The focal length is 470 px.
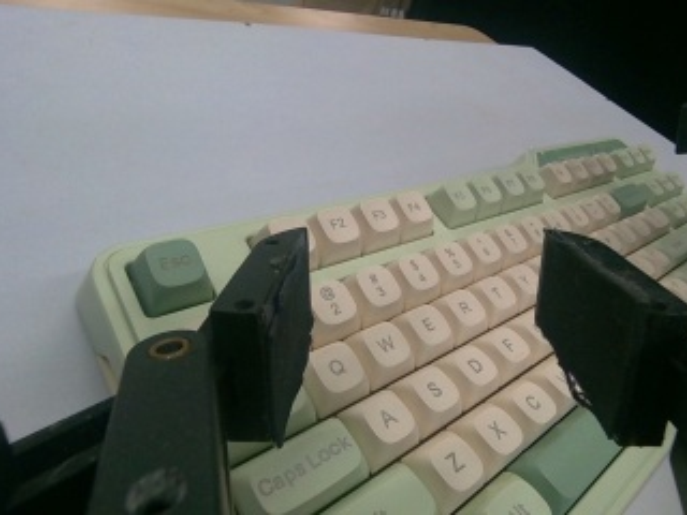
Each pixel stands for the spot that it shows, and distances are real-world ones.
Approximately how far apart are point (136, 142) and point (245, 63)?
0.401ft

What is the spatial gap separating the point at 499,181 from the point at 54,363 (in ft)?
0.623

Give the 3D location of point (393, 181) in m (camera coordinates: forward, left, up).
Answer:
(0.266, -0.029, 0.044)

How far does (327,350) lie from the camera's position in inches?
5.25

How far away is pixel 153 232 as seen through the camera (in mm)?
190

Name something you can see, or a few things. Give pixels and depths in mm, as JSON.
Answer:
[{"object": "green Esc key", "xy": [168, 273], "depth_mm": 130}]

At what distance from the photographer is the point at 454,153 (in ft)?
1.029

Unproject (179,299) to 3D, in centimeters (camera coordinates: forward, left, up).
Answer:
(13.1, 4.5, -1.2)

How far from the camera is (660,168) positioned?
41.0cm

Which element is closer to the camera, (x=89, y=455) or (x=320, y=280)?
(x=89, y=455)

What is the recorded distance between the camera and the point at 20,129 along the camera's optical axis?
8.30 inches

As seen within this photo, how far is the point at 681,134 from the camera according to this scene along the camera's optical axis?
0.207 meters

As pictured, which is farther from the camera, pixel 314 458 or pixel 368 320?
pixel 368 320

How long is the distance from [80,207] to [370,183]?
13.8cm

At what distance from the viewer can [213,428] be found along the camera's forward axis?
0.058m

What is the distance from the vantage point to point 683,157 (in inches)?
17.68

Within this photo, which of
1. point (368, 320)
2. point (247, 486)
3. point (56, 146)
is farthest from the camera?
point (56, 146)

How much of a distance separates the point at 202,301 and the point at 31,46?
0.214 meters
